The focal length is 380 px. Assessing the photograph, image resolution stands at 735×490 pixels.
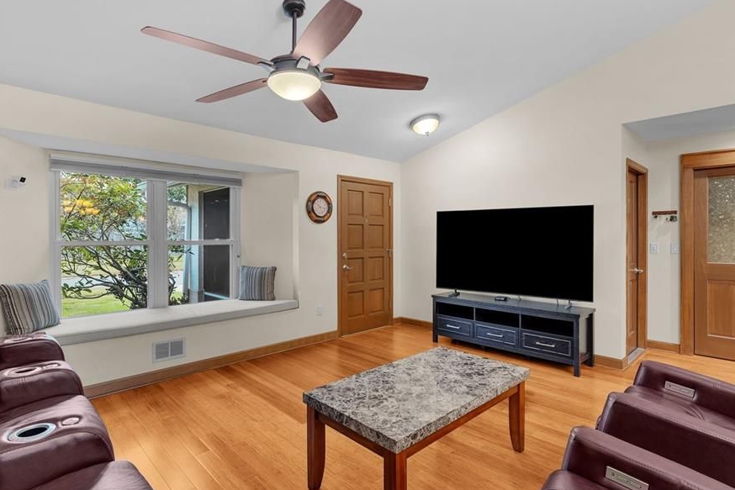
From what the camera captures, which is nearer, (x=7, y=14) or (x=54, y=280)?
(x=7, y=14)

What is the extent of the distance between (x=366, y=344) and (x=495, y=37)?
337 centimetres

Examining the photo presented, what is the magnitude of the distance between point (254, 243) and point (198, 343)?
1.48m

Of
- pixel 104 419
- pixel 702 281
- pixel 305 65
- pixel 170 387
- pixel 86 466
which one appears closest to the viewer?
pixel 86 466

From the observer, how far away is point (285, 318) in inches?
170

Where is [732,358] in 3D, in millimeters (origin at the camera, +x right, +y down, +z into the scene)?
(3647, 1142, 3927)

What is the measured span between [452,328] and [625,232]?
1974 millimetres

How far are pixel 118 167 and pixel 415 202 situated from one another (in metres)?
3.53

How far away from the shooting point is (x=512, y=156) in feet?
14.4

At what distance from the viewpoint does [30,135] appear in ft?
9.15

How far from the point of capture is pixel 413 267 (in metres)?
5.44

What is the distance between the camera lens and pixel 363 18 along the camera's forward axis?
8.54 feet

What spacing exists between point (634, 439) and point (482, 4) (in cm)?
271

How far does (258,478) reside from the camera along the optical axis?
2.01 metres

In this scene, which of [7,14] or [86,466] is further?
[7,14]

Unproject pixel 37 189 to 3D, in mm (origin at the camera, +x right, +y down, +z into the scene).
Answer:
(-2827, -472, 3204)

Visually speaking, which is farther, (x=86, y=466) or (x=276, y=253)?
(x=276, y=253)

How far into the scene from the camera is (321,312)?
4.68m

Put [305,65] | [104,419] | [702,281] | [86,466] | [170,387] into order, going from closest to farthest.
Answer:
[86,466] < [305,65] < [104,419] < [170,387] < [702,281]

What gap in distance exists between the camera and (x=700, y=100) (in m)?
3.27

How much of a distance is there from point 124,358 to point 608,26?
191 inches

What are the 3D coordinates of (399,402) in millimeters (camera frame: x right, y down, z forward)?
(149, 754, 1816)

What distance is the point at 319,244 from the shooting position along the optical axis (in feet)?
15.3
